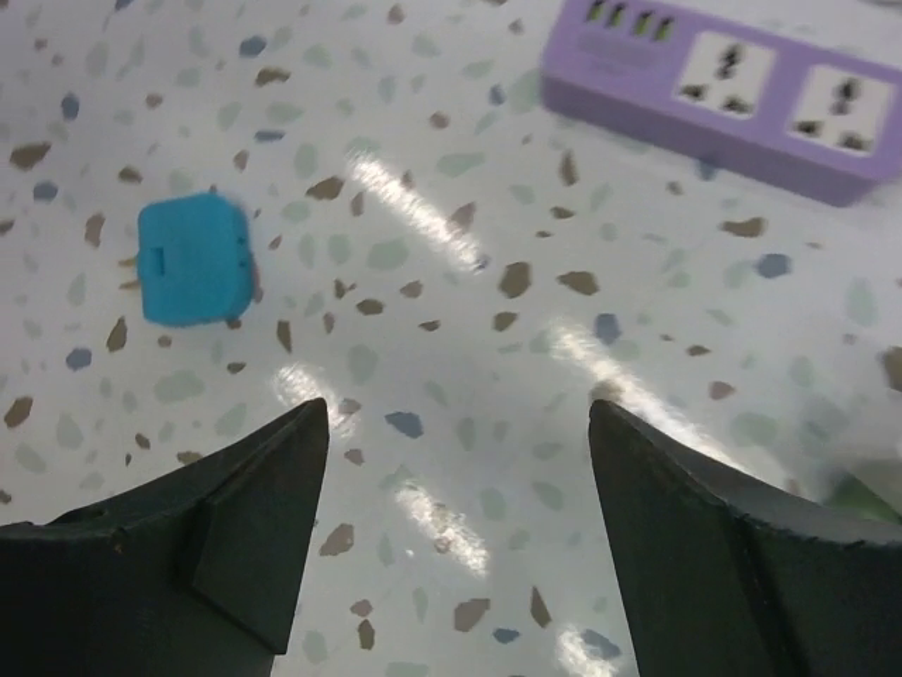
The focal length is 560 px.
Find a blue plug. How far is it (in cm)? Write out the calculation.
Pixel: (195, 264)
Opposite edges: (185, 198), (202, 321)
Size in the image = √((202 - 185)² + (321 - 198)²) = 124 px
True size ≈ 6.5 cm
Depth = focal length × true size / size in the image = 560 × 6.5 / 124 = 29.4 cm
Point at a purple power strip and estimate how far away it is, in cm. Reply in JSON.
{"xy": [797, 116], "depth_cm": 23.1}
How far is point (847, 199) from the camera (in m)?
0.244
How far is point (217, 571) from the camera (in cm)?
8.3
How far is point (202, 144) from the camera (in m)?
0.302
